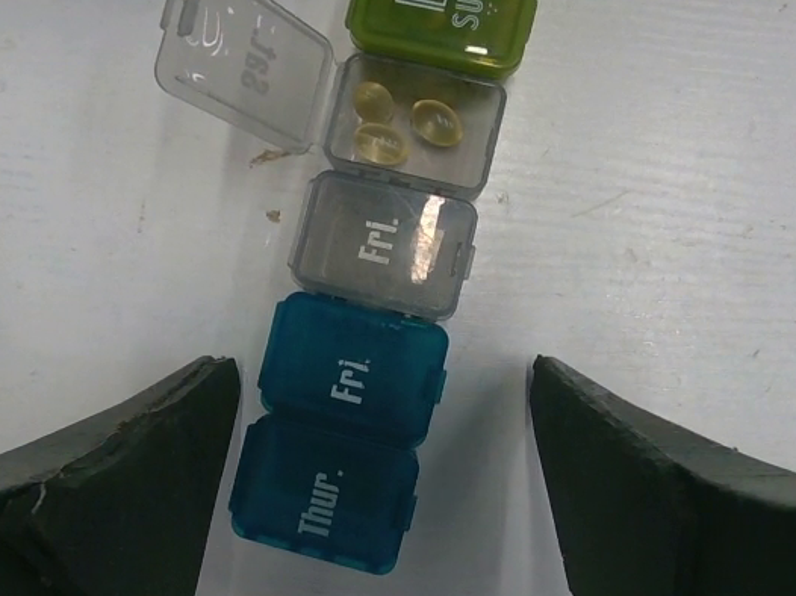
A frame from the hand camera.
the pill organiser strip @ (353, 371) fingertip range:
0.019 m
